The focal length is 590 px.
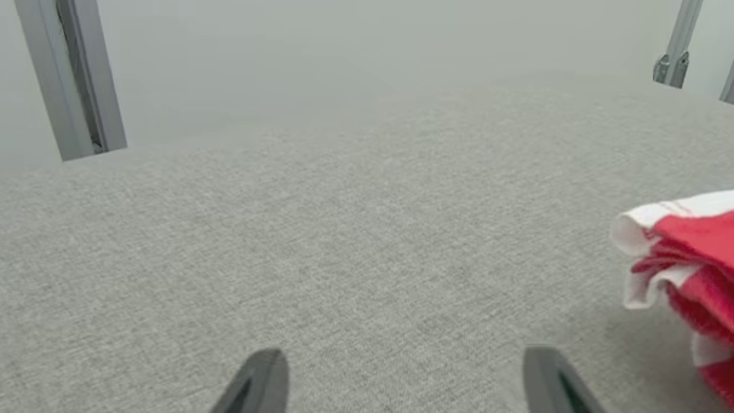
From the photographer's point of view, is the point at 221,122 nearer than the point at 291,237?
No

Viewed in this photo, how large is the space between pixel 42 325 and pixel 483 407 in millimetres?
142

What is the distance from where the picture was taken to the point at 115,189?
29.4 centimetres

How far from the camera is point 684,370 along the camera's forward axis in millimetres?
182

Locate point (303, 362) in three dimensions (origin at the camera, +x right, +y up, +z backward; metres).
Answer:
(-0.020, -0.048, -0.179)

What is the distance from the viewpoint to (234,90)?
70.0cm

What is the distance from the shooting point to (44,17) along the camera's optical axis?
569 millimetres

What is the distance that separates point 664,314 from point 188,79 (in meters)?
0.569

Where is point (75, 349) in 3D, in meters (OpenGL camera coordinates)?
(-0.090, -0.044, -0.185)

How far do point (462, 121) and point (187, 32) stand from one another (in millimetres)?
370

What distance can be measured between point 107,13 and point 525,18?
0.560 m

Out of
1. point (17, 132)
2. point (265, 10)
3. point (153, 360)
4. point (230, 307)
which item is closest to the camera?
point (153, 360)

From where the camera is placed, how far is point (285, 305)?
0.205 meters

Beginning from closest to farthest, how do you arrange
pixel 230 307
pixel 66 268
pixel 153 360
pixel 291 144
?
pixel 153 360 → pixel 230 307 → pixel 66 268 → pixel 291 144

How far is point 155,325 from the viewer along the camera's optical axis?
7.66 inches

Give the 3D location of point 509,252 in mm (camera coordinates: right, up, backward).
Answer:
(58, -19, -240)

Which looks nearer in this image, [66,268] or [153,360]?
[153,360]

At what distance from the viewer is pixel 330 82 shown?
2.507 feet

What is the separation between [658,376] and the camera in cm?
18.0

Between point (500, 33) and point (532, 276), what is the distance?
0.728m

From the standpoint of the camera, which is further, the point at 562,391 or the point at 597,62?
the point at 597,62

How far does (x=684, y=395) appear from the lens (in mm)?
172

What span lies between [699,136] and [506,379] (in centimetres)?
29.5
